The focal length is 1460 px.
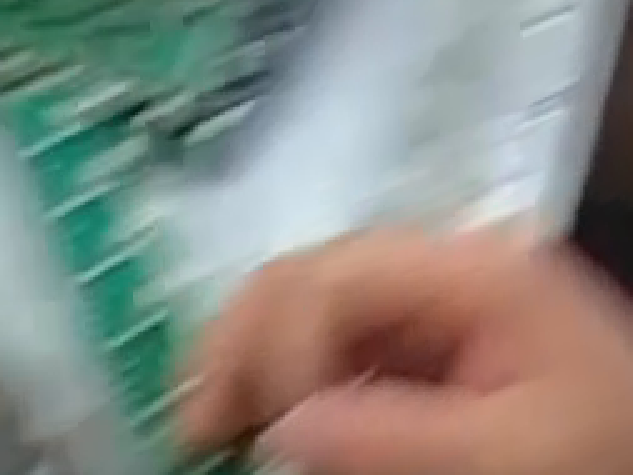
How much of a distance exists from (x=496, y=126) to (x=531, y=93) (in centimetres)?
2.0

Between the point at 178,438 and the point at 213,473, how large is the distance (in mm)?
12

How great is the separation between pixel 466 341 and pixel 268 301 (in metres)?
0.05

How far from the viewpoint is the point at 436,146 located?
0.46 metres

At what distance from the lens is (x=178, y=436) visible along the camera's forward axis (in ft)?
1.10

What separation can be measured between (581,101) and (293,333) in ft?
0.61

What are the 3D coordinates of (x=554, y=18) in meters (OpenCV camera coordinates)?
(0.083, -0.076, 0.510)

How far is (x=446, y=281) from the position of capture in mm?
330

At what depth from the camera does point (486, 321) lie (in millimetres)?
325

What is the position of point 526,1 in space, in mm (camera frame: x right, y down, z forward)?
(74, -83, 518)

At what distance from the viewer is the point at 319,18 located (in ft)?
1.59

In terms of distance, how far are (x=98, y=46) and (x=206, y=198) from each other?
6.1cm

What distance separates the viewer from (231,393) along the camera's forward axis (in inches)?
13.24

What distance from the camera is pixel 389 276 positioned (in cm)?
33.2

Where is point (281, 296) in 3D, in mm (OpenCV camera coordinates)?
(-8, 13, 334)

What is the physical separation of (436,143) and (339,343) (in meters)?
0.15

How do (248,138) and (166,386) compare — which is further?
(248,138)

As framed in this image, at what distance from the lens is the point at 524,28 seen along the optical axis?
0.51m

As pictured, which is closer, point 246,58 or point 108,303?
point 108,303

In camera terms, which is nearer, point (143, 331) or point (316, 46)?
point (143, 331)

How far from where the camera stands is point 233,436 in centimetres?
33.7
